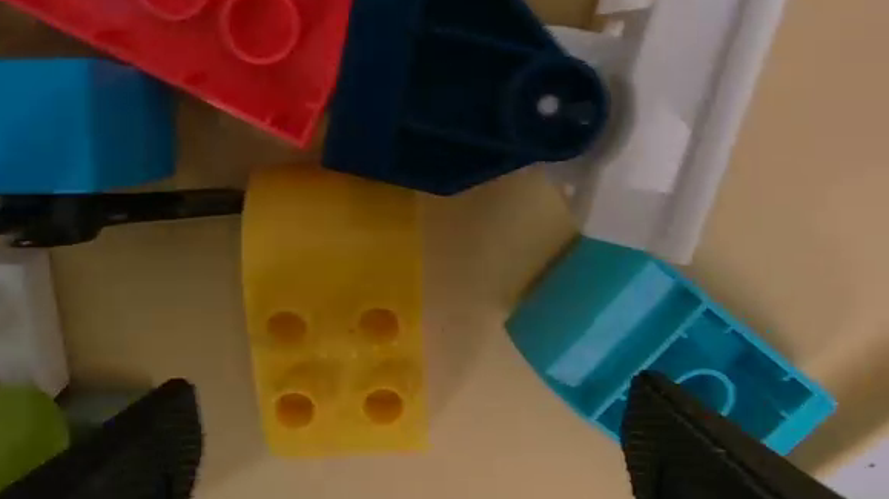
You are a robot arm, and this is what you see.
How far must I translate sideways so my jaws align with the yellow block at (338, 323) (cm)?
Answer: 1.3 centimetres left, approximately.
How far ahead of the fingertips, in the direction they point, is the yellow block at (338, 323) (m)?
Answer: Still 0.016 metres.
